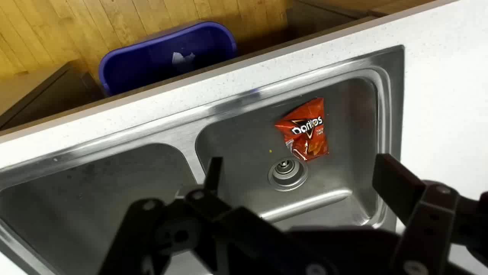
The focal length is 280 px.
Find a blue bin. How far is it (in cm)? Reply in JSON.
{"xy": [160, 61], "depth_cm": 106.3}
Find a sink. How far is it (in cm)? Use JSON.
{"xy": [191, 154], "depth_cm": 51.8}
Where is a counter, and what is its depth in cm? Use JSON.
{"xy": [446, 126], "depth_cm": 58.8}
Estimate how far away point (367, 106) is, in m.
0.561
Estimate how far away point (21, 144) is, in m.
0.444
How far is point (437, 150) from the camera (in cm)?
62.2
